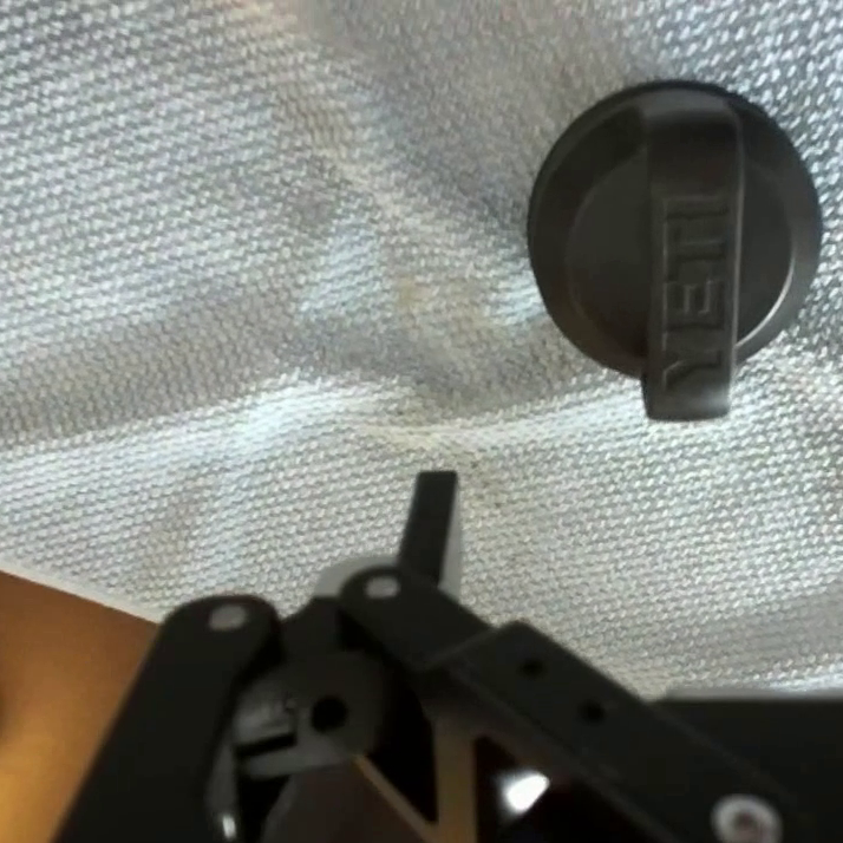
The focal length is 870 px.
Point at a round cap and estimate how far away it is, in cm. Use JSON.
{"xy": [672, 204], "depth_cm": 18.1}
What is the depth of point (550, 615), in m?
0.334
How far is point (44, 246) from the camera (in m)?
0.278
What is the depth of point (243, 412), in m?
0.299
